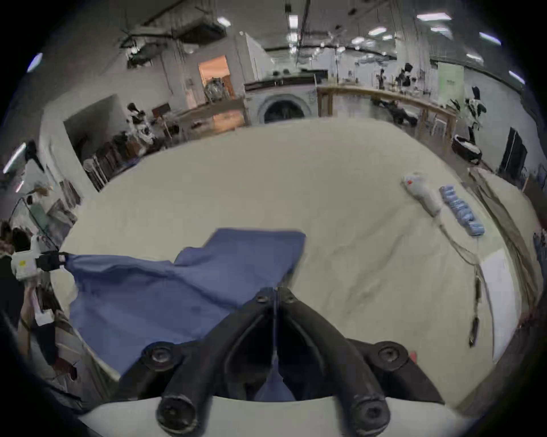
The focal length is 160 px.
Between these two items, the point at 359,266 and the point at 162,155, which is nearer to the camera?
the point at 359,266

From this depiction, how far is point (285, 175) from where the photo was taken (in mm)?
400

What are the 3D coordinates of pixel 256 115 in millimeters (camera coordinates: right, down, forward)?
(-149, -893, 1213)

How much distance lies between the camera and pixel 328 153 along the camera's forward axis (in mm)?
457

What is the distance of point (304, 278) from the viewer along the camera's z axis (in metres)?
0.217

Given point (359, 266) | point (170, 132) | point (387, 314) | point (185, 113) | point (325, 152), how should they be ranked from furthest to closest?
point (170, 132) → point (185, 113) → point (325, 152) → point (359, 266) → point (387, 314)

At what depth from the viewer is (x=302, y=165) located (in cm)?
42.3

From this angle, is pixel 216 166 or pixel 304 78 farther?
pixel 304 78

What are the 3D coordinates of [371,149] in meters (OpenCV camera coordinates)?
(0.331, -0.232, 0.449)

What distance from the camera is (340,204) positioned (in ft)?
0.991

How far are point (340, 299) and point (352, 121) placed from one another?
2.910 feet

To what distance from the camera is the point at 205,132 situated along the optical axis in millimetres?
1589

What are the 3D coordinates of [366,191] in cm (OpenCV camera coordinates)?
(20.5, -6.1, 31.6)

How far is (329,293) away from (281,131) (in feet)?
2.274

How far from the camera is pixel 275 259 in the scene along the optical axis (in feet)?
0.745

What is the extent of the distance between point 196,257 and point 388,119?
4793 millimetres

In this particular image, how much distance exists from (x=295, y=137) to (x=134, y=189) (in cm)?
75.1

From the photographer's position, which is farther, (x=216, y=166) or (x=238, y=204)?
(x=216, y=166)

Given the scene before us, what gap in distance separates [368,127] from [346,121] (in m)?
0.128

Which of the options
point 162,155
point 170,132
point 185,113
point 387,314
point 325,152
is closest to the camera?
point 387,314

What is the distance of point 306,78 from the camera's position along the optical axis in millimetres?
939

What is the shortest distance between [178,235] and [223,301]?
20.9 centimetres

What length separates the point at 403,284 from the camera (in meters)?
0.173
